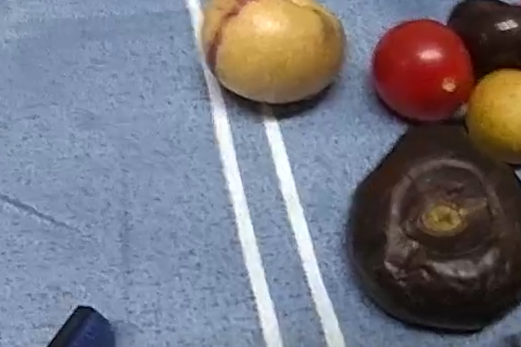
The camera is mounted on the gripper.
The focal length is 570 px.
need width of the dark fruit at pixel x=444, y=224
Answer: Measured across, the dark fruit at pixel x=444, y=224 comes to 4.5 cm.
